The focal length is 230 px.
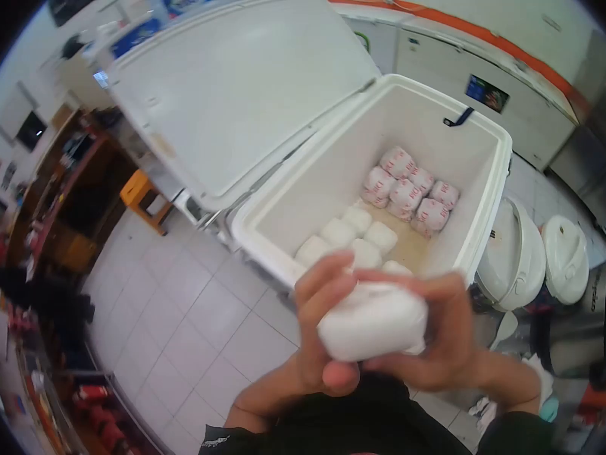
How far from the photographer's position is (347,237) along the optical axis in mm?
511

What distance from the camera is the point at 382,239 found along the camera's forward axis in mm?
534

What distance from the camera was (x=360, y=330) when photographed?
122 mm

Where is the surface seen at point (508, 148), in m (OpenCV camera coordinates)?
(0.386, -0.158, 0.294)

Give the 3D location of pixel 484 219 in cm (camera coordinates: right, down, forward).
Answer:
(26.0, -1.6, 26.2)

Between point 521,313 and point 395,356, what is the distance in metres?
0.690

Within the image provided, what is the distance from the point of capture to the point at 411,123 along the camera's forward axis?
1.572 ft

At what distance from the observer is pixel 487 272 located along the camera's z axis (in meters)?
0.345

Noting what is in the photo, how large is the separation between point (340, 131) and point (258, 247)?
24.1 centimetres

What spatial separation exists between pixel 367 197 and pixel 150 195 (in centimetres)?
193.5

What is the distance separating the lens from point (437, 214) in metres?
0.495

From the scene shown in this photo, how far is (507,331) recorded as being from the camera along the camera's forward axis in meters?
0.431

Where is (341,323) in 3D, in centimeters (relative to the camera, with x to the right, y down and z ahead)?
(2.3, 5.6, 12.7)

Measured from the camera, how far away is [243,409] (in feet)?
0.861

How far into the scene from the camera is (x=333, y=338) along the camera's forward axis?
128mm
